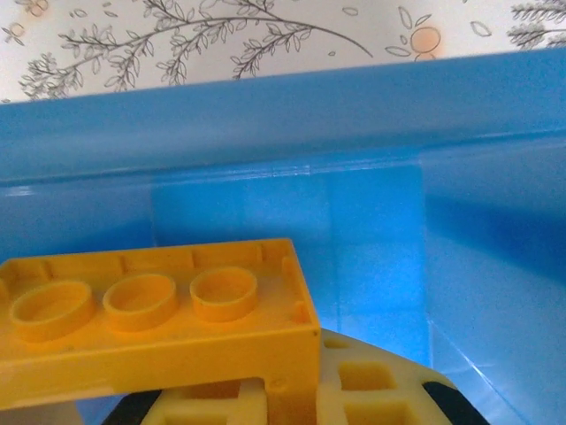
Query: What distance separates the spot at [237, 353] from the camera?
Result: The depth is 6.3 cm.
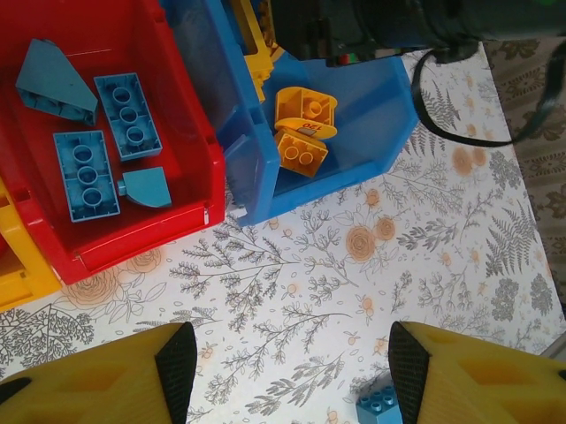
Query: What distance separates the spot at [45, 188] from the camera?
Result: The depth is 24.4 cm.
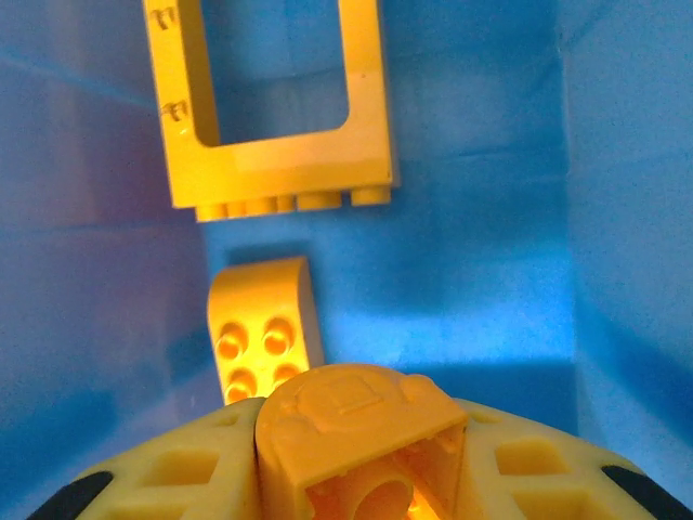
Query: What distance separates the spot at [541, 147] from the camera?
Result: The depth is 13.1 cm.
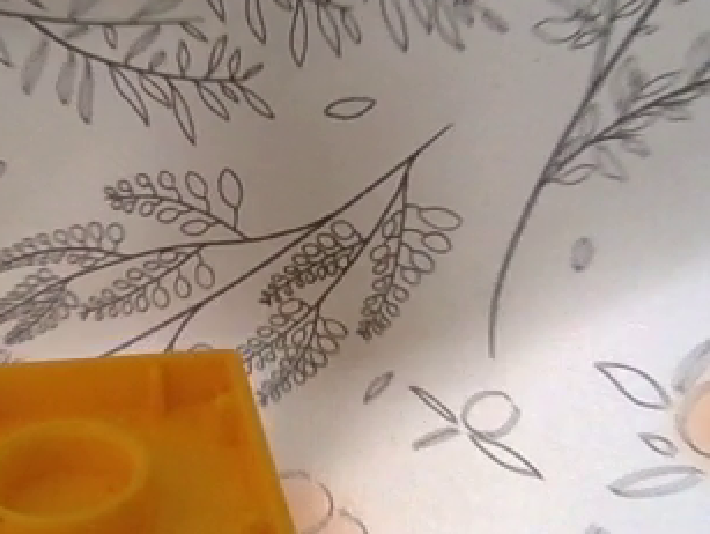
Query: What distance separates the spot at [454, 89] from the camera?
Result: The depth is 10.9 cm.
